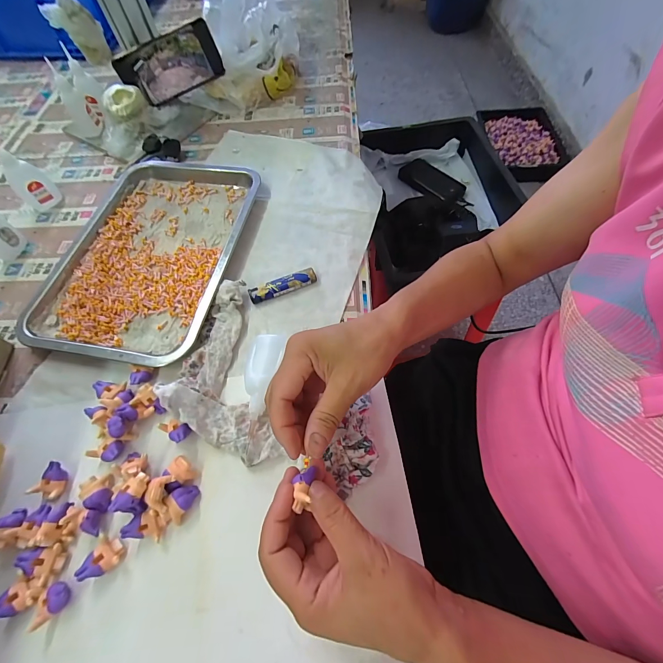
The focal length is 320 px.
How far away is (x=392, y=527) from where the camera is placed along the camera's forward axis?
27.3cm

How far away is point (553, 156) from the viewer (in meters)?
1.38

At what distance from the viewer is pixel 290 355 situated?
23.6 cm

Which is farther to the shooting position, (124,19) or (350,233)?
(124,19)

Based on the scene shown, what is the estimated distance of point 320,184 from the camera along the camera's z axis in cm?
46.6

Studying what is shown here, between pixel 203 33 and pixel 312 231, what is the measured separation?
0.42 m

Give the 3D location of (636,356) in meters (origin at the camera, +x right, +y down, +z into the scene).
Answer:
(0.182, 0.015, 0.197)

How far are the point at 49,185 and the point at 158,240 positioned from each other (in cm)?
20.4

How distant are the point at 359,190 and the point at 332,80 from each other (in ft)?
1.01

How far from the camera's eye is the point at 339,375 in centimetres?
23.6

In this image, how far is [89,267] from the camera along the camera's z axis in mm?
398

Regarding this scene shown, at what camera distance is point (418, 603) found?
19.1 cm

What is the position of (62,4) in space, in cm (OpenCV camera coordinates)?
(-33.6, -40.9, 40.0)

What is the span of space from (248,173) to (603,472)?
51.1cm

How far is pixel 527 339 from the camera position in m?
0.36

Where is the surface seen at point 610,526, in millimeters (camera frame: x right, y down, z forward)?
(192, 134, 226)

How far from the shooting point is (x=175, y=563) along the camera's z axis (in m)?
0.26

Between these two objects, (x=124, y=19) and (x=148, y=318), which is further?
(x=124, y=19)

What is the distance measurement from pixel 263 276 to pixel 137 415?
0.20 metres

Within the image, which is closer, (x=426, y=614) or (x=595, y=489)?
(x=426, y=614)

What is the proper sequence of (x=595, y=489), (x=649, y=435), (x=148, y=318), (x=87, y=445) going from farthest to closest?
(x=148, y=318)
(x=87, y=445)
(x=595, y=489)
(x=649, y=435)

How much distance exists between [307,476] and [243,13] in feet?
2.27

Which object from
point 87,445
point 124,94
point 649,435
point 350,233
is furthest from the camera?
point 124,94
